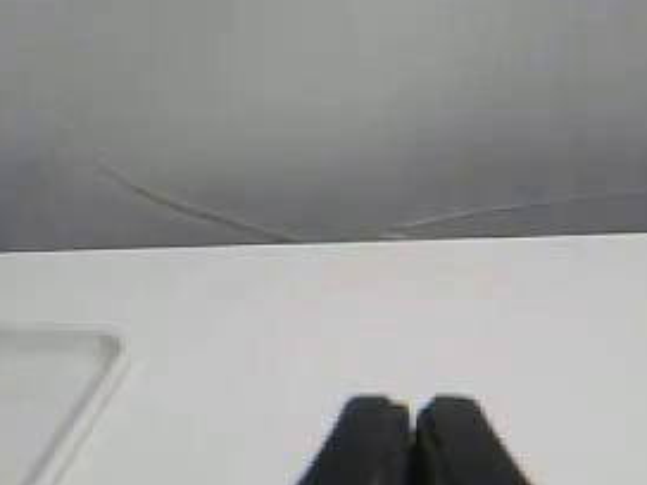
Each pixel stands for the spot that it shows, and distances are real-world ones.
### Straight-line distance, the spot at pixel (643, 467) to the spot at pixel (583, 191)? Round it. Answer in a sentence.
The spot at pixel (643, 467) and the spot at pixel (583, 191) sit about 34cm from each other.

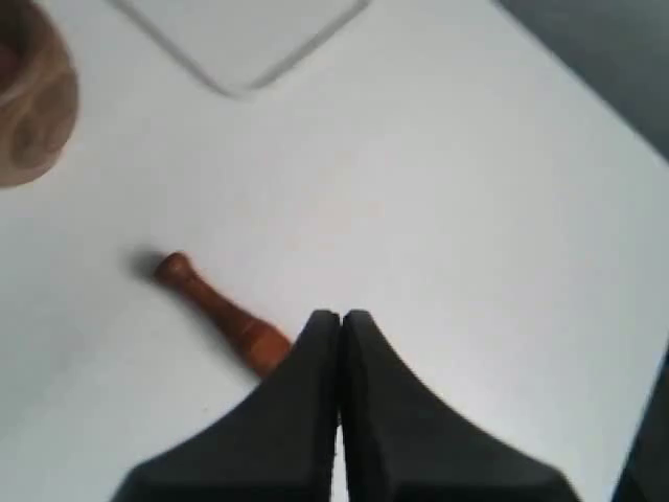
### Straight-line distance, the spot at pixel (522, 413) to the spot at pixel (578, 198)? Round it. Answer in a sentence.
The spot at pixel (522, 413) and the spot at pixel (578, 198) sit about 22cm from each other.

